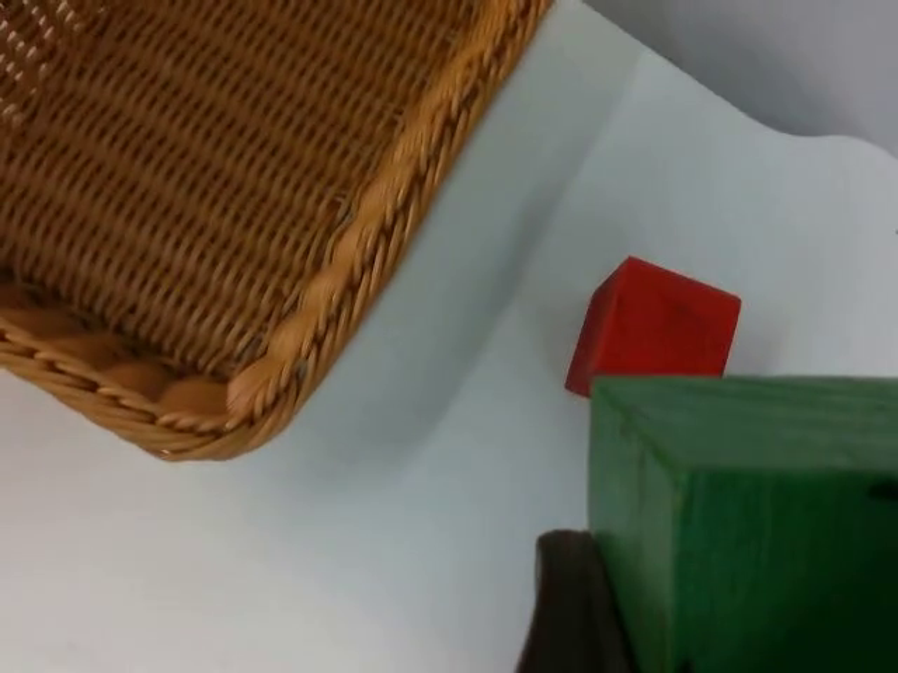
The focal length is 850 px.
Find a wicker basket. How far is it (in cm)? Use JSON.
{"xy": [222, 168], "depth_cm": 36.7}
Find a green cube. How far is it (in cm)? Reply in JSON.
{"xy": [744, 494], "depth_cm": 7.6}
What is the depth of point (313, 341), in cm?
29.7
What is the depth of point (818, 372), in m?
0.397
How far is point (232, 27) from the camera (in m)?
0.384
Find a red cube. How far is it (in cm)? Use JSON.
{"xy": [655, 321], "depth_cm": 33.6}
